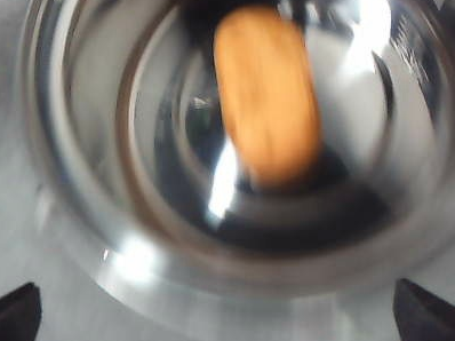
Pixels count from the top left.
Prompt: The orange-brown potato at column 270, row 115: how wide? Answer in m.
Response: 0.048

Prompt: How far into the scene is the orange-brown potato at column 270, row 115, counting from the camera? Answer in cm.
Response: 25.8

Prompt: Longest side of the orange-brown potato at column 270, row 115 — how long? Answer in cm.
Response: 9.9

